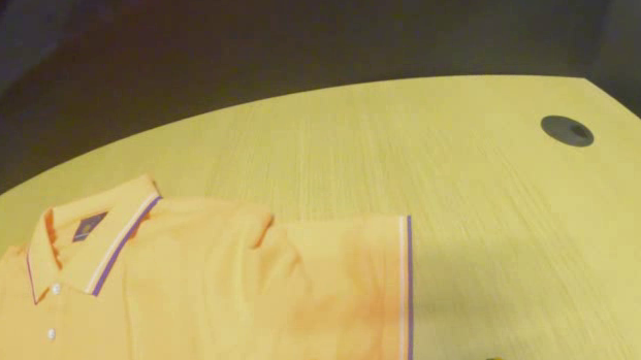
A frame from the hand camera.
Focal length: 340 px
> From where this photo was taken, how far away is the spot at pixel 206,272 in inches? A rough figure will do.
Approximately 7 inches.
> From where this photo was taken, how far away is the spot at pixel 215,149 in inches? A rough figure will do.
Approximately 12 inches.
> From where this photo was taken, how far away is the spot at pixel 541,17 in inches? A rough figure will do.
Approximately 11 inches.
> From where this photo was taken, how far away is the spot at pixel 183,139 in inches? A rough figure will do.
Approximately 14 inches.
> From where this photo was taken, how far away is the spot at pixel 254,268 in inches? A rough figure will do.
Approximately 7 inches.
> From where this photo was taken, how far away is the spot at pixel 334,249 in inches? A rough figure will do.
Approximately 7 inches.
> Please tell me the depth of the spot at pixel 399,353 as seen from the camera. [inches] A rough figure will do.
Approximately 5 inches.
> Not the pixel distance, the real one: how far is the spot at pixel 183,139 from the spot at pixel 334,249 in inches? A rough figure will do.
Approximately 10 inches.
